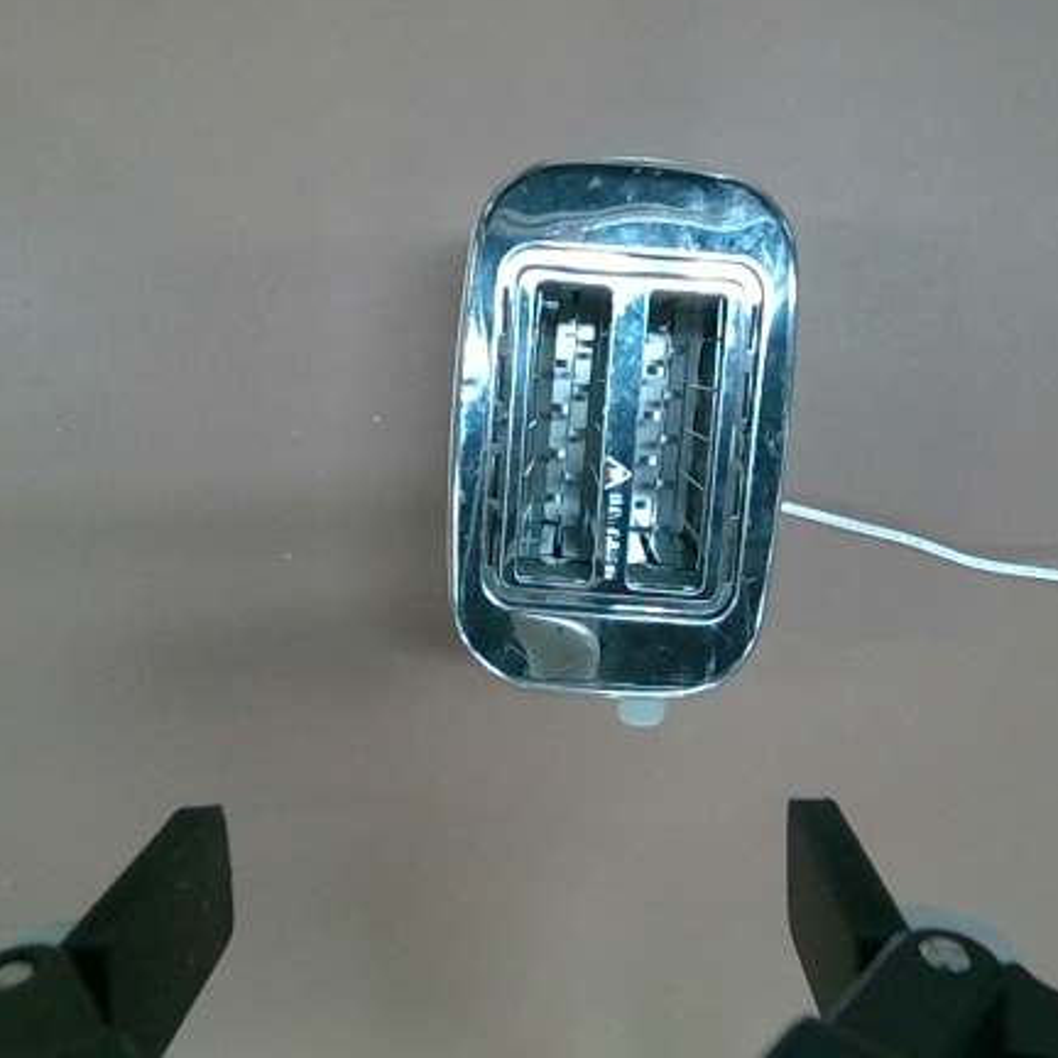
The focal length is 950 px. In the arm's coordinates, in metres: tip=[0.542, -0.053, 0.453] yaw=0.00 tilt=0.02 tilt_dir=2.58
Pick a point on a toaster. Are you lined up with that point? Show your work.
Toaster: pixel (628, 471)
Where the gripper would land: (559, 513)
Offset right in the picture ≈ 0.034 m
Offset up in the picture ≈ 0.031 m
Picture right, in the arm's axes = (cos(yaw), sin(yaw)) = (cos(0.00), sin(0.00)) = (1.000, 0.000)
Picture up, in the arm's axes = (-sin(yaw), cos(yaw)) = (0.000, 1.000)
Move = offset right × picture right + offset up × picture up = 0.034 × (1.000, 0.000) + 0.031 × (0.000, 1.000) = (0.034, 0.031) m
Target = tip + move = (0.542, -0.053) + (0.034, 0.031) = (0.576, -0.022) m
Distance to move = √(0.034² + 0.031²) = 0.046 m
Lined up (within 0.02 m)? 0.046 ≥ 0.02, so no
